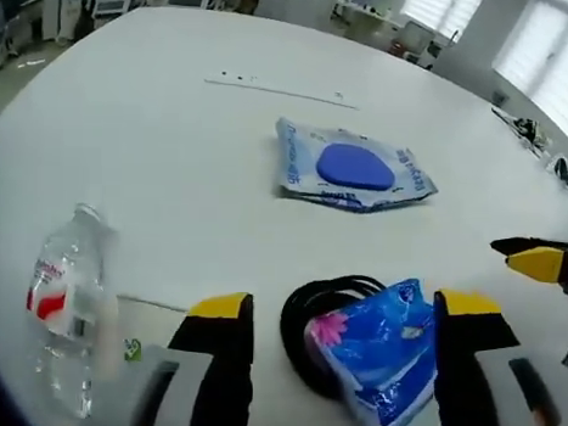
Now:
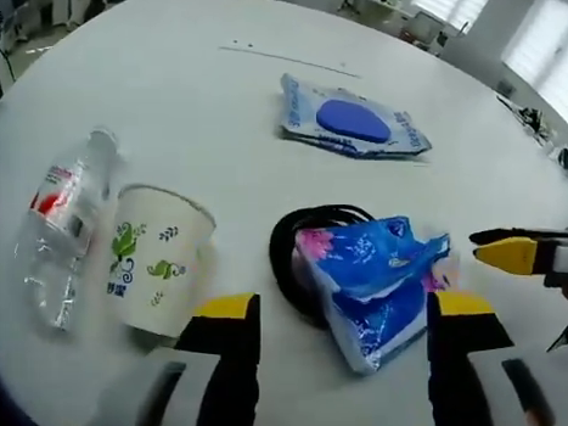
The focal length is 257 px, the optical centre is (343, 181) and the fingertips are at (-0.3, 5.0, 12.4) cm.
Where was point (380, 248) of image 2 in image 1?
[392, 320]
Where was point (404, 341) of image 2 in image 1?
[419, 405]
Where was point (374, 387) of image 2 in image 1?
out of view
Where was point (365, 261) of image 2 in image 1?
[380, 339]
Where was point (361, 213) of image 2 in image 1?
[372, 282]
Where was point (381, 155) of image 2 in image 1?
[386, 205]
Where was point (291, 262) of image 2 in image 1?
[304, 341]
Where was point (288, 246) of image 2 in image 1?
[300, 325]
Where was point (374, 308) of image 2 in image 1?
[390, 387]
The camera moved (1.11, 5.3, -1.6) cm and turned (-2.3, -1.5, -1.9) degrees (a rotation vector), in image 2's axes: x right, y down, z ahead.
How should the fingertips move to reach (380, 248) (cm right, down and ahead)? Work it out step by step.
Match in image 1: (392, 320)
Lens distortion: too large to triangulate
Depth: about 20.3 cm
Right of the camera: about 3.0 cm
Down from the camera: about 5.5 cm
From the fingertips = (right, down, depth) - fingertips = (3.0, 5.5, 20.3) - (-0.3, 5.0, 12.4) = (3.3, 0.5, 7.9) cm
Between the fingers? no
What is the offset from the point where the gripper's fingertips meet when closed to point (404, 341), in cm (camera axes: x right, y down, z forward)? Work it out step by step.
Match in image 1: (419, 405)
Lens distortion: too large to triangulate
Depth: about 15.0 cm
Right of the camera: about 4.2 cm
Down from the camera: about 11.1 cm
From the fingertips = (right, down, depth) - fingertips = (4.2, 11.1, 15.0) - (-0.3, 5.0, 12.4) = (4.5, 6.1, 2.6) cm
Between the fingers? no
